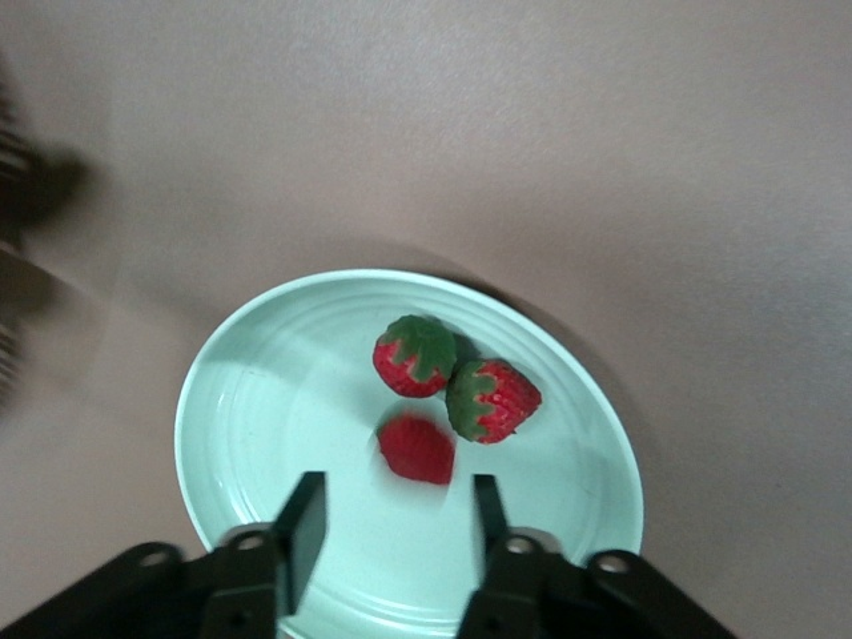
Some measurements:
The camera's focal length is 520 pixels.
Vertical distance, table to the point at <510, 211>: 0.0 inches
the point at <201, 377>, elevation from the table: 0.9 inches
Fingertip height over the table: 2.6 inches
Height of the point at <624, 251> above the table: 0.0 inches
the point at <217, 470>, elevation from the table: 0.7 inches
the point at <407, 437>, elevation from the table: 0.7 inches
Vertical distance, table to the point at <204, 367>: 1.0 inches
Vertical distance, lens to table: 7.8 inches
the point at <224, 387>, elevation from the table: 0.7 inches
